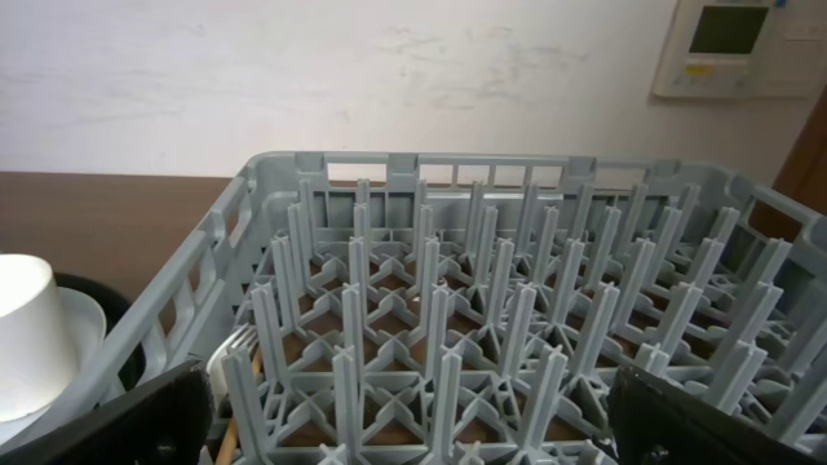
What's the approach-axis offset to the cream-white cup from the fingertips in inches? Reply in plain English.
Looks like 4.8 inches.
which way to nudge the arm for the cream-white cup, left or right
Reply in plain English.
My answer: left.
